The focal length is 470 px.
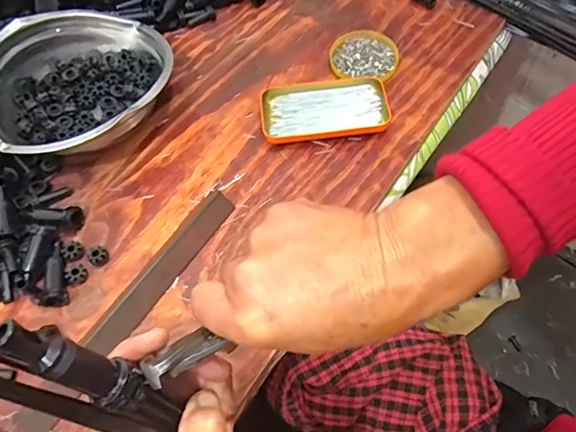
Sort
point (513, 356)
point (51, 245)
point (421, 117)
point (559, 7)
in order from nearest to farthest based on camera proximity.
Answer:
1. point (51, 245)
2. point (421, 117)
3. point (559, 7)
4. point (513, 356)

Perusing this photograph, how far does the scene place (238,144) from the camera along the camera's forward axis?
547 mm

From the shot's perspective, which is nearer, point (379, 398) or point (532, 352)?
point (379, 398)

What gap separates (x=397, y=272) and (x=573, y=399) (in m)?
1.150

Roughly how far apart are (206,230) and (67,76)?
27.3cm

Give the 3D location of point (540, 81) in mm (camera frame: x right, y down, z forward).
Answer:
(504, -269, 915)

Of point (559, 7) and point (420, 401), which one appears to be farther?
point (559, 7)

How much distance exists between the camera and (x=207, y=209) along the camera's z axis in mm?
488

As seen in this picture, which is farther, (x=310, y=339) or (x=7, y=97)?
(x=7, y=97)

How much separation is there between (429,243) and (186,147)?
0.396m

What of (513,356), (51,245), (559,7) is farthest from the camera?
(513,356)

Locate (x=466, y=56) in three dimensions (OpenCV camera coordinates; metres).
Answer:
(0.226, -0.202, 0.586)

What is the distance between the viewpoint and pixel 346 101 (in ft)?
1.833

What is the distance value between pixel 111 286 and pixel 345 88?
33.8 cm

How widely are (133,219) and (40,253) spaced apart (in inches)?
3.58

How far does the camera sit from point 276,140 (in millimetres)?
525

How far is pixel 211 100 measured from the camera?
58.6cm

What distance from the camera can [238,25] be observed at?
649mm

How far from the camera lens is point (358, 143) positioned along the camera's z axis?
1.750 feet

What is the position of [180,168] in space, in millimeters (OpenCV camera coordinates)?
(-119, -53, 535)

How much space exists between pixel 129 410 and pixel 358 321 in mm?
122

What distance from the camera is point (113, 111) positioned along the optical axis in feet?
1.884

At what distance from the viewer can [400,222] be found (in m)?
0.218
